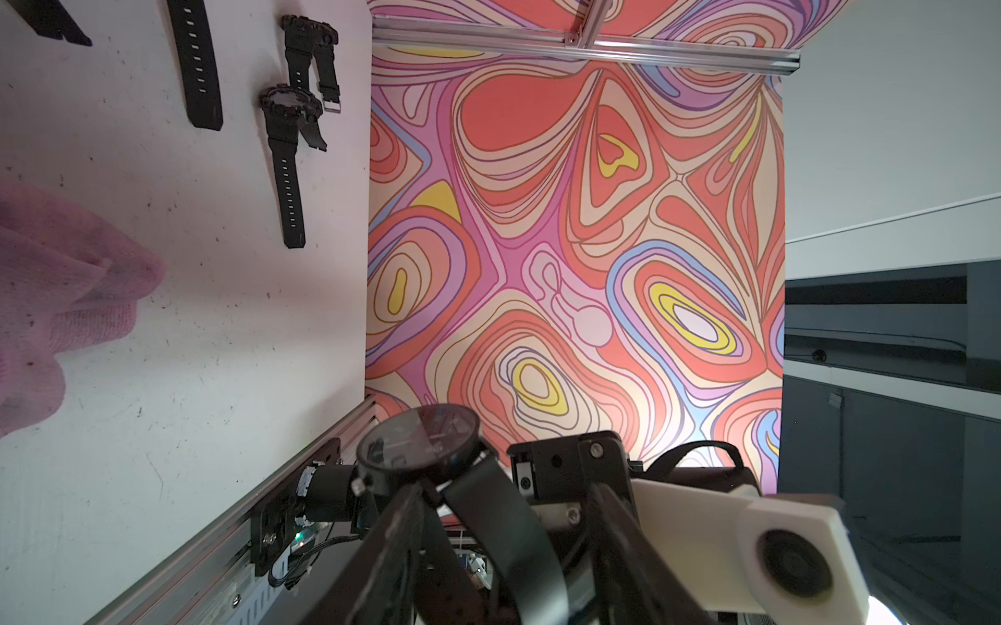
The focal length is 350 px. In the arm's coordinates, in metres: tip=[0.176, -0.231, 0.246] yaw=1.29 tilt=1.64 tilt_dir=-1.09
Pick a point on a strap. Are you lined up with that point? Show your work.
Strap: pixel (498, 532)
Where the gripper would land if lowered vertically: (502, 505)
Gap right in the picture ≈ 0.000 m
Gap up in the picture ≈ 0.006 m (measured parallel to the ground, though from here the point appears below the landing spot)
Picture right, in the arm's axes = (cos(yaw), sin(yaw)) = (cos(1.29), sin(1.29)) = (0.277, 0.961)
Picture up, in the arm's axes = (-sin(yaw), cos(yaw)) = (-0.961, 0.277)
Move = gap right × picture right + gap up × picture up = 0.000 × (0.277, 0.961) + 0.006 × (-0.961, 0.277) = (-0.006, 0.002) m
Goal = tip + move = (0.176, -0.231) + (-0.006, 0.002) = (0.170, -0.229) m
Length of the move = √((-0.006)² + 0.002²) = 0.006 m
Lined up (within 0.02 m)? 0.006 < 0.02, so yes
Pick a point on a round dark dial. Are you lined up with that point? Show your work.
Round dark dial: pixel (420, 446)
Where the gripper would land if lowered vertically: (502, 505)
Gap right in the picture ≈ -0.008 m
Gap up in the picture ≈ -0.014 m (measured parallel to the ground, though from here the point appears above the landing spot)
Picture right, in the arm's axes = (cos(yaw), sin(yaw)) = (cos(1.29), sin(1.29)) = (0.277, 0.961)
Picture up, in the arm's axes = (-sin(yaw), cos(yaw)) = (-0.961, 0.277)
Move = gap right × picture right + gap up × picture up = -0.008 × (0.277, 0.961) + (-0.014) × (-0.961, 0.277) = (0.011, -0.012) m
Goal = tip + move = (0.176, -0.231) + (0.011, -0.012) = (0.187, -0.243) m
Length of the move = √(0.011² + (-0.012)²) = 0.016 m
Lined up (within 0.02 m)? 0.016 < 0.02, so yes
